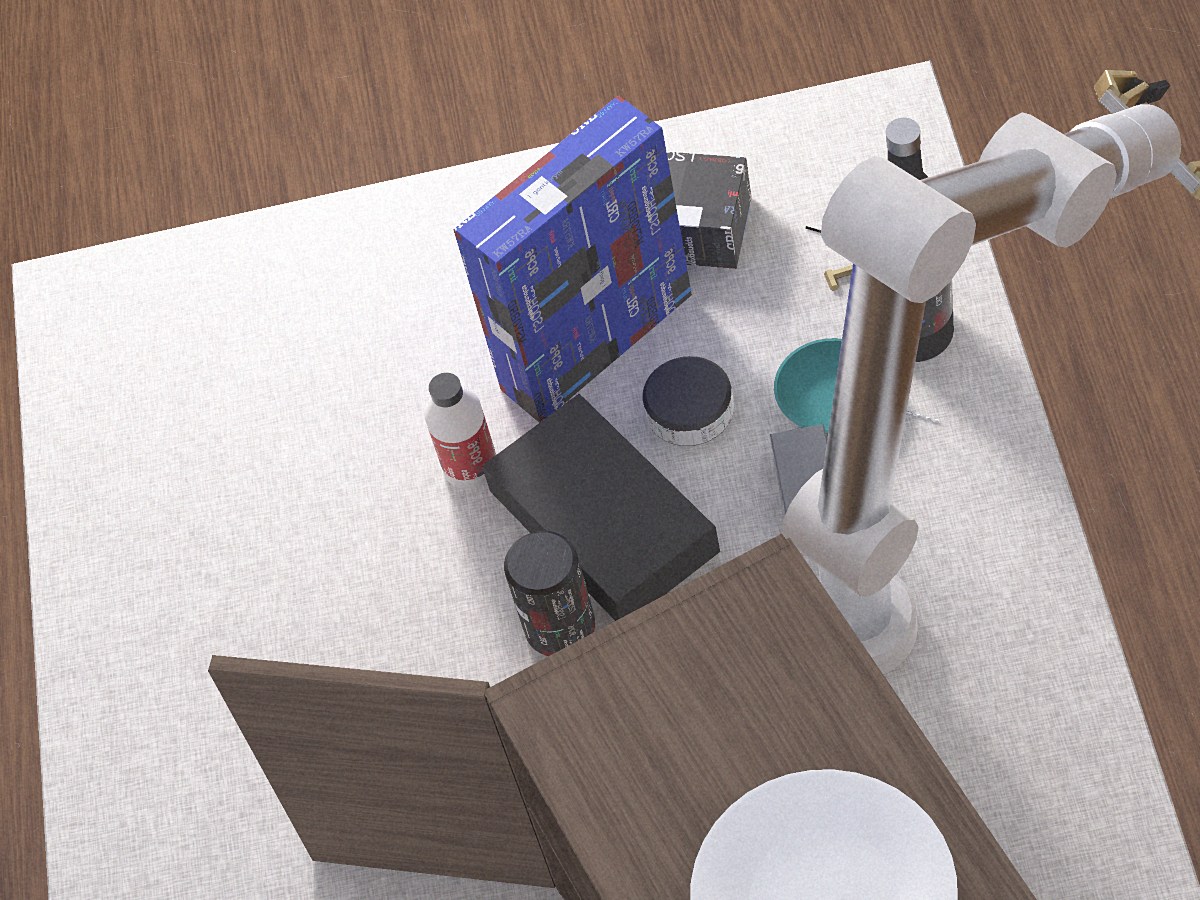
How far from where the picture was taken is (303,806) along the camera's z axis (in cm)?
220.5

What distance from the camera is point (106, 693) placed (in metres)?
2.43

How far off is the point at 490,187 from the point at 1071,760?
0.86 m

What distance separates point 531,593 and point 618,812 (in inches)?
16.60

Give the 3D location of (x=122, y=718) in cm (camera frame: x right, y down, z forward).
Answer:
(-44.0, 24.7, 241.5)

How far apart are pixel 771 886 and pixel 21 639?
1904mm

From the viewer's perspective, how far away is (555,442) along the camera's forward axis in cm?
245.8

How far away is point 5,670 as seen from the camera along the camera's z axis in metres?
3.50

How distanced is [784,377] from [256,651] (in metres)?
0.56

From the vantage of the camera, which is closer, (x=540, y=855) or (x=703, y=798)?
(x=703, y=798)

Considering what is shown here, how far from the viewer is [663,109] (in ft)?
12.71

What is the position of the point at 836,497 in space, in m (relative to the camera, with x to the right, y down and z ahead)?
(0.194, 0.039, 2.150)

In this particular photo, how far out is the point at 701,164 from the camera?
259.2 cm

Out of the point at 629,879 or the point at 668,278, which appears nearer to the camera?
the point at 629,879

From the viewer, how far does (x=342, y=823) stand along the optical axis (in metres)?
2.22

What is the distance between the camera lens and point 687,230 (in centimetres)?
255.9

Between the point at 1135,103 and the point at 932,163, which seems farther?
the point at 932,163
